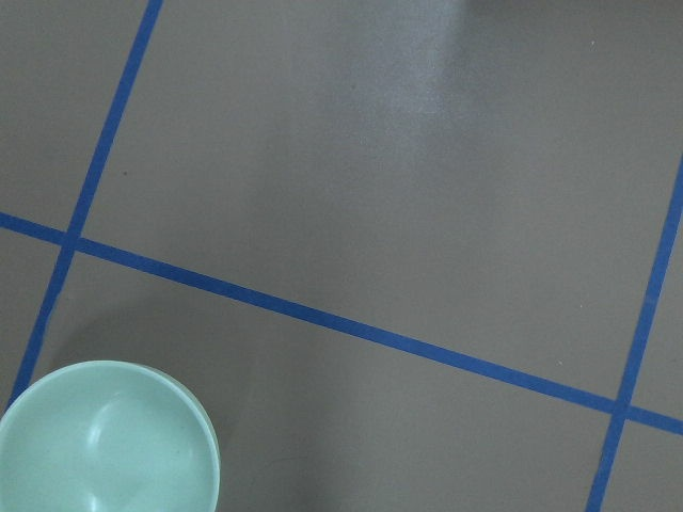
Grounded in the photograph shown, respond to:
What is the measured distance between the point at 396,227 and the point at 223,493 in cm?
22.0

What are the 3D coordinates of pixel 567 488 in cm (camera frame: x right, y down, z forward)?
(15.7, 16.3, 34.1)

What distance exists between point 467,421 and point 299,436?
118mm

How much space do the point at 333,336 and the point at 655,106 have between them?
0.285 metres

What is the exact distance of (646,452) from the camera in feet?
1.126

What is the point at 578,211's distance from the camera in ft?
1.148

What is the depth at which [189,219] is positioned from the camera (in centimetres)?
34.7

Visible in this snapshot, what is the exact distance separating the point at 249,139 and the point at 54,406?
8.47 inches

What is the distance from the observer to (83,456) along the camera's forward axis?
32.6 cm

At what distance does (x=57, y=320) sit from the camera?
0.342m

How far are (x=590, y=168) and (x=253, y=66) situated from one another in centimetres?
25.2

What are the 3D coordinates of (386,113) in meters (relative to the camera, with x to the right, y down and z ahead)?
(0.032, -0.101, 0.352)

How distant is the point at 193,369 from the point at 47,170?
175mm

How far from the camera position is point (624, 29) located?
356mm

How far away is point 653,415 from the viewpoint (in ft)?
1.129

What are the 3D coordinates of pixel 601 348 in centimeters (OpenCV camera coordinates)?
(18.3, 6.6, 34.6)

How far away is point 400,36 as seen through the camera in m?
0.354

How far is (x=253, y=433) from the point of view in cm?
34.1
